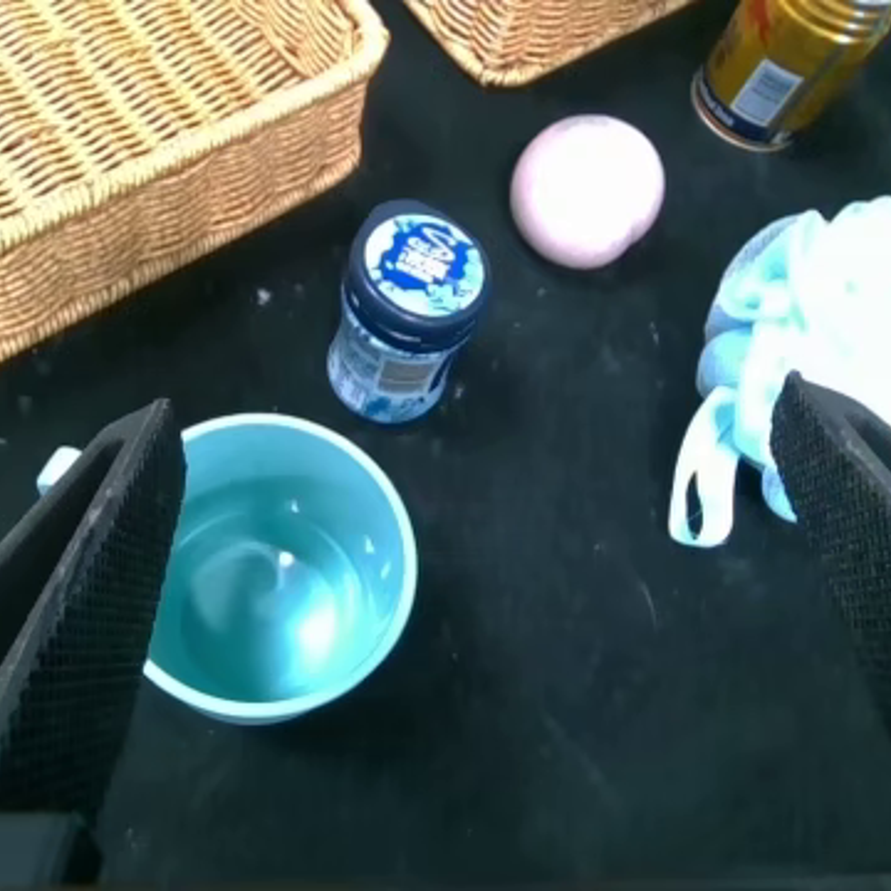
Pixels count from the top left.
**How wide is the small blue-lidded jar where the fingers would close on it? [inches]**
roughly 1.8 in

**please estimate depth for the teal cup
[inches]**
roughly 11.4 in

